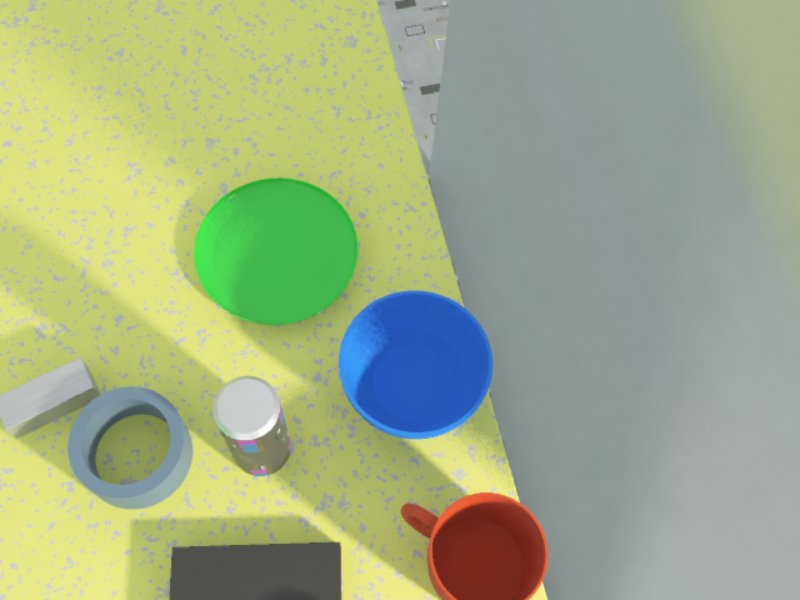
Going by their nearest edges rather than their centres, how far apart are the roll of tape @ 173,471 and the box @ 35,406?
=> 1.6 cm
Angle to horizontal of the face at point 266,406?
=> 1°
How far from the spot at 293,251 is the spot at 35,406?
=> 28.0 cm
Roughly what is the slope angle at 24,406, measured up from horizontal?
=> 0°
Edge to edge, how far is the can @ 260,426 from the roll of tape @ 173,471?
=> 3.6 cm
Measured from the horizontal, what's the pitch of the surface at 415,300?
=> 80°
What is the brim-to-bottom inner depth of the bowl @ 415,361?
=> 5.7 cm
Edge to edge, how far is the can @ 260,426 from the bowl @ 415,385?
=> 5.7 cm
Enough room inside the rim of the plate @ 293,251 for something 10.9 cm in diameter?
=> Yes
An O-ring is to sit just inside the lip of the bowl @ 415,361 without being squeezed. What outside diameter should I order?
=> 13.0 cm
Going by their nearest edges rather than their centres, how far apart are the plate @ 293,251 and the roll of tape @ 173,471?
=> 10.5 cm
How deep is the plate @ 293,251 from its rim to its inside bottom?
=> 1.1 cm
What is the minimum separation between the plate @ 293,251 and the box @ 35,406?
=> 12.9 cm
